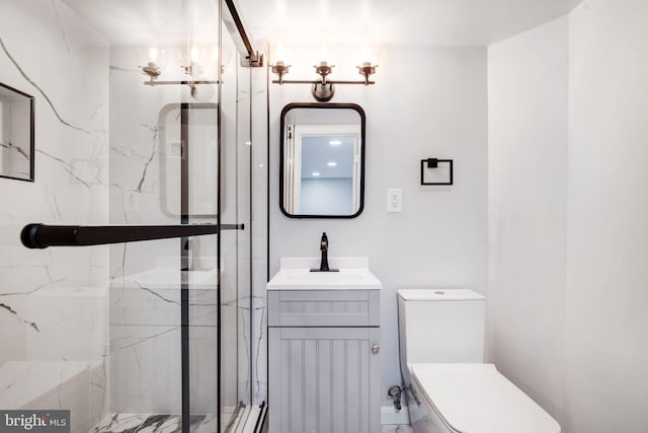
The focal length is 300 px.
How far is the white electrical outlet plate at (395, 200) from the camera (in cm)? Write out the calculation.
Endpoints: (394, 188), (394, 212)
True span ~ 14.5 cm
Apparent span = 212 - 188 = 24 px
Depth = focal length * true span / apparent span = 300 * 14.5 / 24 = 181.2 cm
